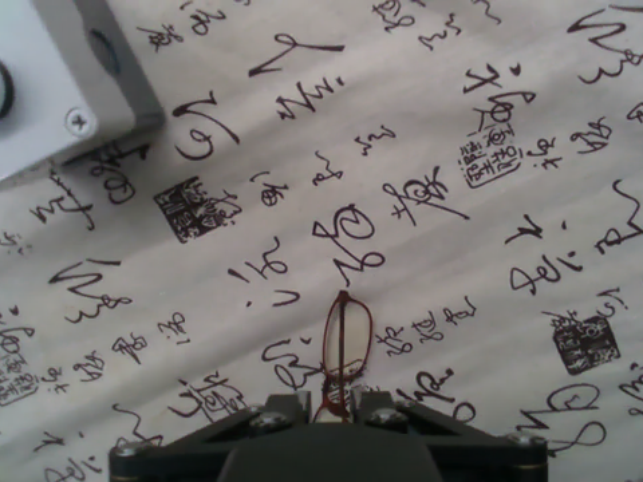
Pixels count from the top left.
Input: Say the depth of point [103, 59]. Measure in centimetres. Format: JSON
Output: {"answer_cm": 27.8}
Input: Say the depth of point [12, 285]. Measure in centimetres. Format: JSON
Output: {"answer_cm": 35.8}
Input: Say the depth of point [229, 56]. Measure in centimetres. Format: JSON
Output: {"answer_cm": 31.4}
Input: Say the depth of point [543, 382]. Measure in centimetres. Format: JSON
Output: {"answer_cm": 34.4}
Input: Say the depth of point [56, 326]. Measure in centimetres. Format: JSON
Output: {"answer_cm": 36.2}
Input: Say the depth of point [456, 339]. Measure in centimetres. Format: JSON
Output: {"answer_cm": 34.2}
